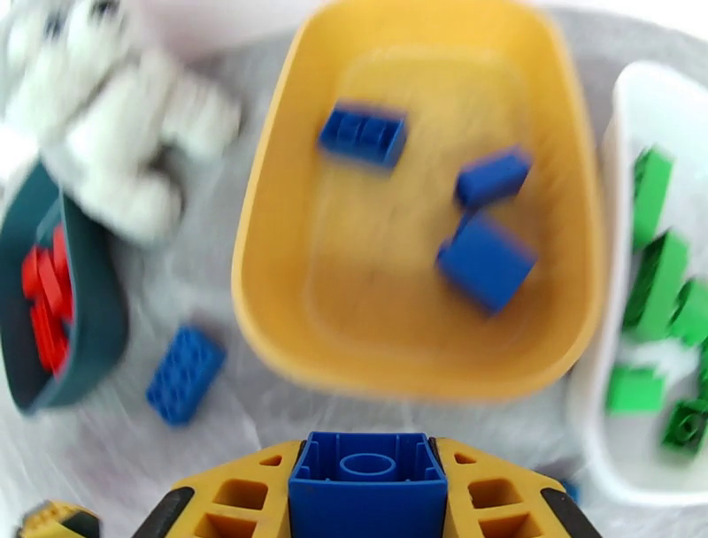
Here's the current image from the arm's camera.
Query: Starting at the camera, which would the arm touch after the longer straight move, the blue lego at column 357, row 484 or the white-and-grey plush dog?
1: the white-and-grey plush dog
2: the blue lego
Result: 1: the white-and-grey plush dog
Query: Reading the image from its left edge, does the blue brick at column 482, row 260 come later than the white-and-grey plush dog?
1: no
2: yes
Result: 2: yes
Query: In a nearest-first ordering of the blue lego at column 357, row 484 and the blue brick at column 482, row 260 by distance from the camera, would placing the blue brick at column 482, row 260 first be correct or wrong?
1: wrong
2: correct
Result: 1: wrong
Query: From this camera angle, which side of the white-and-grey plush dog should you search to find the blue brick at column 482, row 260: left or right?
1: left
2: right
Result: 2: right
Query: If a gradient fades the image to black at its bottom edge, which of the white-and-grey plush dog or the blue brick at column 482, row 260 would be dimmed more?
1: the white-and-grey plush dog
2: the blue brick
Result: 2: the blue brick
